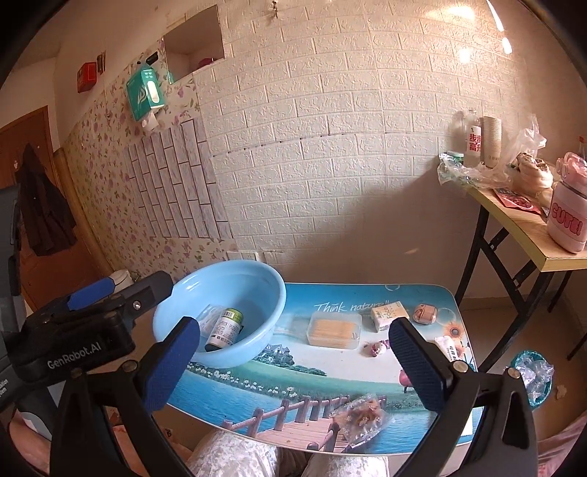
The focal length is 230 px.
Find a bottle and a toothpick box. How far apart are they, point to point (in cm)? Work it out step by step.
Bottle: pixel (225, 328), depth ≈ 37.3 cm
Toothpick box: pixel (333, 332), depth ≈ 37.8 cm
Difference in the image plane ≈ 19.3 cm
Depth difference = 37.8 - 37.3 = 0.5 cm
Distance = sqrt(difference in the image plane^2 + depth difference^2) = sqrt(19.3^2 + 0.5^2) = 19.3 cm
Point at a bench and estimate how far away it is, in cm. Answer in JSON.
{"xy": [257, 389], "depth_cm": 30.8}
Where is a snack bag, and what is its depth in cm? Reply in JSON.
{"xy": [361, 417], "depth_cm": 23.6}
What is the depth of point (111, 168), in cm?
100.5
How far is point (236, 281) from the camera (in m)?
0.48
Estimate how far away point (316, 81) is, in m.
0.59
